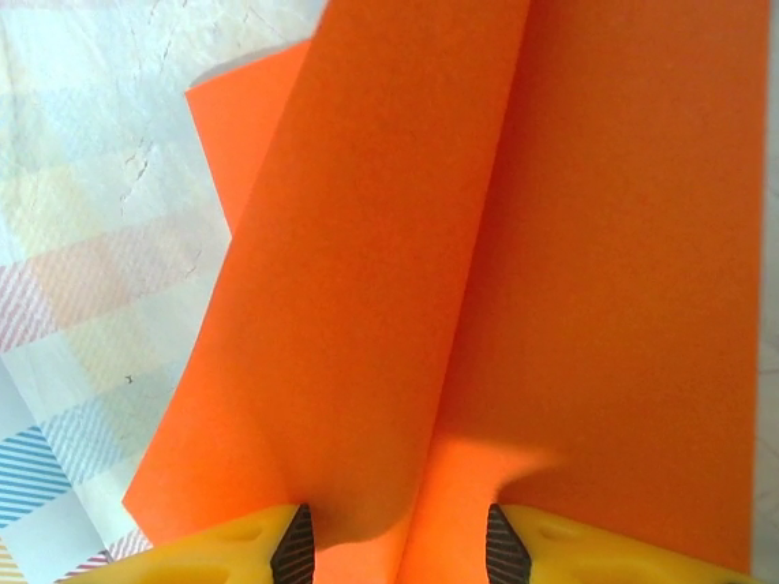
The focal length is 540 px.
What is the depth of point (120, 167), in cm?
14.1
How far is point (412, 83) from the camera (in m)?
0.063
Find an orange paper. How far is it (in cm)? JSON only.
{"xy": [572, 367], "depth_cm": 6.9}
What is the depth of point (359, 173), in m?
0.071
